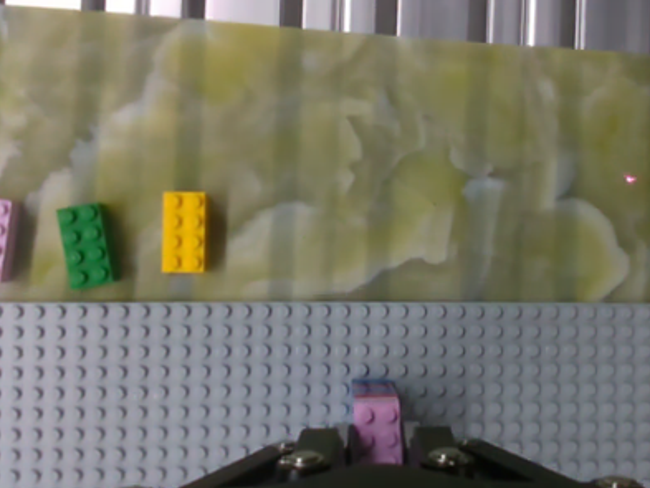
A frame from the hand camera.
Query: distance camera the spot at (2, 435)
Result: Roughly 30.5 cm
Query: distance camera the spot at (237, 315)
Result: Roughly 30.6 cm
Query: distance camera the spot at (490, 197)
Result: Roughly 31.0 cm
